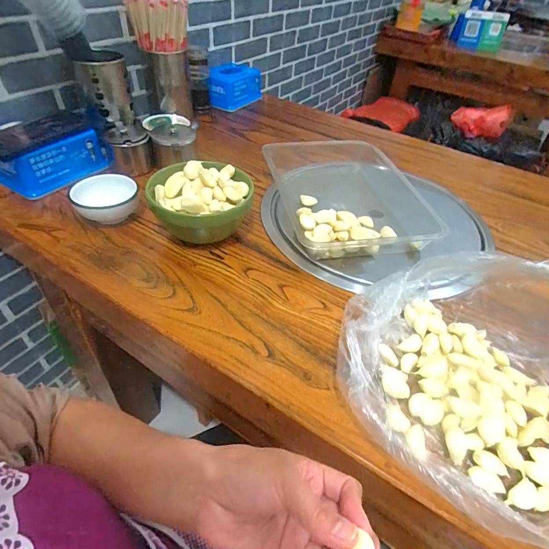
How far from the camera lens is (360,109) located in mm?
1882

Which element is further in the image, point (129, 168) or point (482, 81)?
point (482, 81)

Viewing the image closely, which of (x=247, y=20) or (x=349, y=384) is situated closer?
(x=349, y=384)

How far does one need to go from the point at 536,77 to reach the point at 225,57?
5.848 ft

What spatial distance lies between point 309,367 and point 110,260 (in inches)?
12.51

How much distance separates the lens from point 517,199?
71.2cm

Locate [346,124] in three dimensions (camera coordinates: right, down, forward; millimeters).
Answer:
(184, -385, 903)

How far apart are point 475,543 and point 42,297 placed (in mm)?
893

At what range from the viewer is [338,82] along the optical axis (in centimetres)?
174.0

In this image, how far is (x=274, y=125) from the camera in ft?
2.959

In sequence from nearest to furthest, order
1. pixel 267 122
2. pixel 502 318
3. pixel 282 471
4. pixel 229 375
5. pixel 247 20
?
pixel 282 471 < pixel 229 375 < pixel 502 318 < pixel 267 122 < pixel 247 20

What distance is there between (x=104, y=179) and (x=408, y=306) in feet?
1.604

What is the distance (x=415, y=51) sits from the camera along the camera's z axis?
81.91 inches

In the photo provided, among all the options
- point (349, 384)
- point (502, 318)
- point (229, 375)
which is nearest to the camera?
point (349, 384)

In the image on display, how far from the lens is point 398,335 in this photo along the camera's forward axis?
411mm

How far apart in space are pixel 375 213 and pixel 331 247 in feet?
0.621

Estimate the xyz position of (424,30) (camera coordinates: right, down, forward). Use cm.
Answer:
(85.8, -139.3, 201.1)

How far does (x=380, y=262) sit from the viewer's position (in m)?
0.564

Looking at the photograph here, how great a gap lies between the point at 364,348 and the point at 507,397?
15.2 cm

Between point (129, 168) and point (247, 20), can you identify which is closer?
point (129, 168)

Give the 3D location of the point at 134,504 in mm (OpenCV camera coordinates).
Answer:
(-106, 174, 267)

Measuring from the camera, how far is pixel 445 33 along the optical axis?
1.953m

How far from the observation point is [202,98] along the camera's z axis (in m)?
0.903
